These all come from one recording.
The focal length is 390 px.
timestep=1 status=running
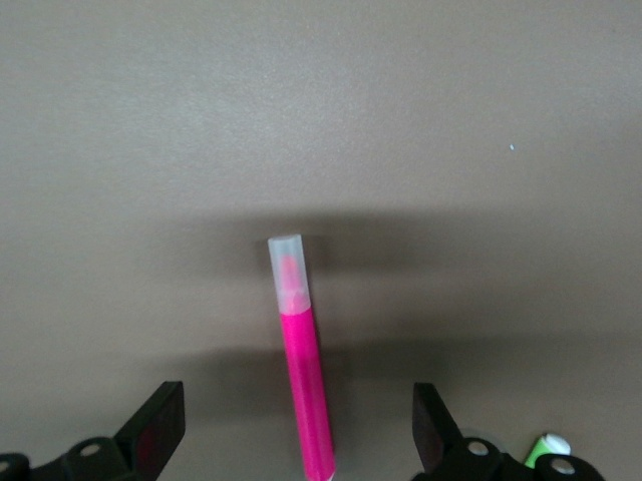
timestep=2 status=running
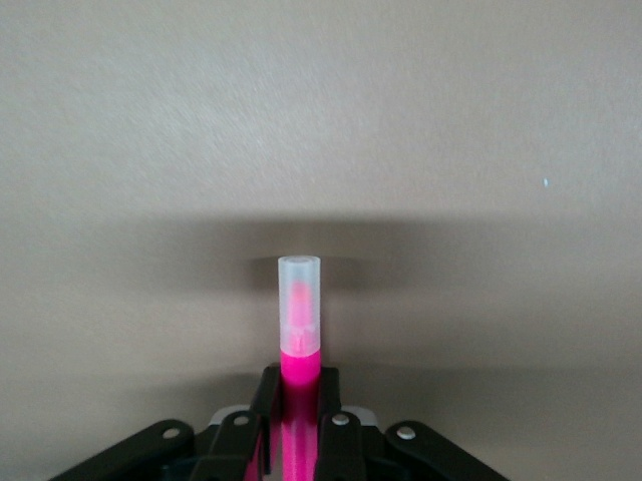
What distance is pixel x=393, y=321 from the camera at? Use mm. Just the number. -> 161
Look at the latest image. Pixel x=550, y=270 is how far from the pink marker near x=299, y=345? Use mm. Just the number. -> 108
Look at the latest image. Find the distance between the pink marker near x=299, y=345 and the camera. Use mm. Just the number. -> 141
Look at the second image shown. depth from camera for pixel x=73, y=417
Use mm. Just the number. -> 161
